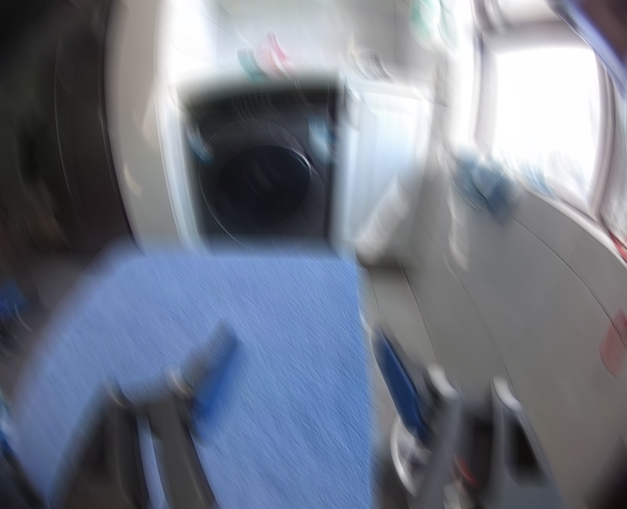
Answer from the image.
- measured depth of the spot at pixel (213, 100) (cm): 73.0
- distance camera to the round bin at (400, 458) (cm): 32.5
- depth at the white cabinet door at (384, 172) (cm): 90.2
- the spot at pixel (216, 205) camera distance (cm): 97.7
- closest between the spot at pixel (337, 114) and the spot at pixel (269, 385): spot at pixel (269, 385)
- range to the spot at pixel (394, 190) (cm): 94.4
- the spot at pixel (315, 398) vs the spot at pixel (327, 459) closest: spot at pixel (327, 459)
